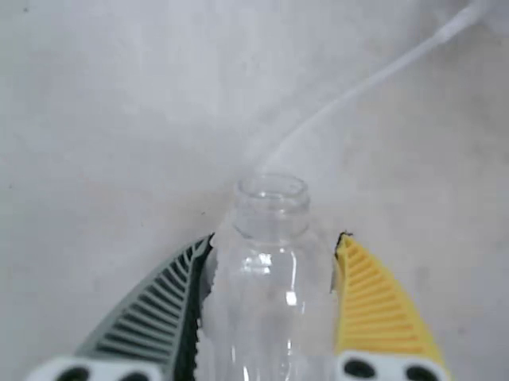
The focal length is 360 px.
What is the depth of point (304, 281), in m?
0.112
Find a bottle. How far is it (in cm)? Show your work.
Position in the image: (271, 309)
Endpoints: (214, 277), (332, 277)
Size in the image = 332 - 214 = 118 px
True size ~ 3.7 cm
Distance = focal length * true size / size in the image = 360 * 3.7 / 118 = 11.3 cm
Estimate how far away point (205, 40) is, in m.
0.126
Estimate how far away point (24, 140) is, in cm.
13.7
